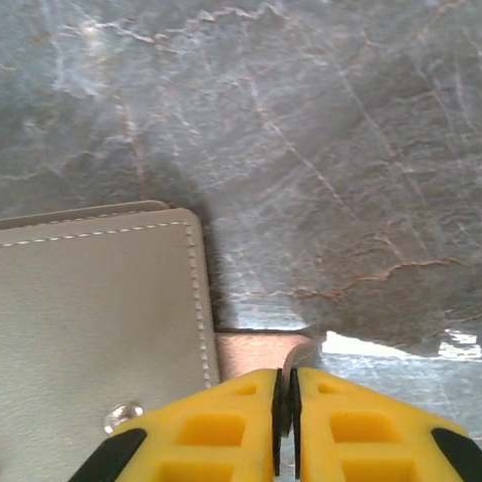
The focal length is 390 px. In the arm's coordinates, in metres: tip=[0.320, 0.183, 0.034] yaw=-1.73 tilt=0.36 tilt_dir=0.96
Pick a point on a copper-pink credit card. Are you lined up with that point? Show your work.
Copper-pink credit card: pixel (252, 356)
Where the gripper would land: (308, 346)
Offset right in the image ≈ -0.016 m
Offset up in the image ≈ -0.006 m
Image right, in the arm's axes = (cos(yaw), sin(yaw)) = (cos(-1.73), sin(-1.73)) = (-0.159, -0.987)
Image up, in the arm's axes = (-sin(yaw), cos(yaw)) = (0.987, -0.159)
Move = offset right × image right + offset up × image up = -0.016 × (-0.159, -0.987) + (-0.006) × (0.987, -0.159) = (-0.003, 0.017) m
Target = tip + move = (0.320, 0.183) + (-0.003, 0.017) = (0.317, 0.200) m
Length of the move = √((-0.003)² + 0.017²) = 0.017 m
Lined up (within 0.02 m)? 0.017 < 0.02, so yes
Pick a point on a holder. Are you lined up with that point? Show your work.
Holder: pixel (82, 320)
Where the gripper would land: (308, 346)
Offset right in the image ≈ -0.054 m
Offset up in the image ≈ 0.011 m
Image right, in the arm's axes = (cos(yaw), sin(yaw)) = (cos(-1.73), sin(-1.73)) = (-0.159, -0.987)
Image up, in the arm's axes = (-sin(yaw), cos(yaw)) = (0.987, -0.159)
Move = offset right × image right + offset up × image up = -0.054 × (-0.159, -0.987) + 0.011 × (0.987, -0.159) = (0.019, 0.052) m
Target = tip + move = (0.320, 0.183) + (0.019, 0.052) = (0.339, 0.235) m
Length of the move = √(0.019² + 0.052²) = 0.055 m
Lined up (within 0.02 m)? 0.055 ≥ 0.02, so no
